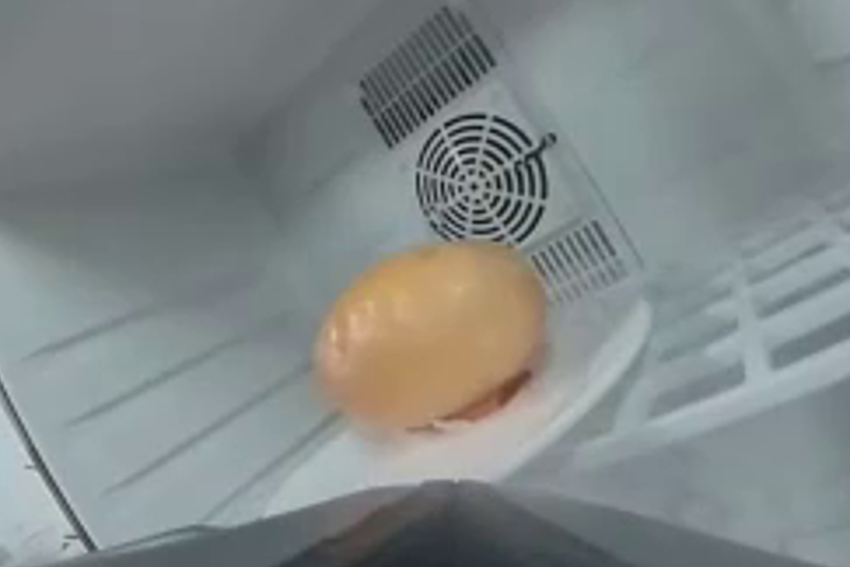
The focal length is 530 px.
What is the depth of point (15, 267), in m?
0.235
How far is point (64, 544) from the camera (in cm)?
191.8
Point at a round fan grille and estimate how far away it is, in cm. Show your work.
Position in the image: (480, 169)
Edge pixels: (417, 173), (546, 180)
Size in pixels = √((546 − 417)² + (180 − 173)²) = 129 px
Physical size ≈ 7.8 cm
Distance = focal length × physical size / size in pixels = 530 × 7.8 / 129 = 32.0 cm
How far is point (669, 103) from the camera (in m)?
0.252
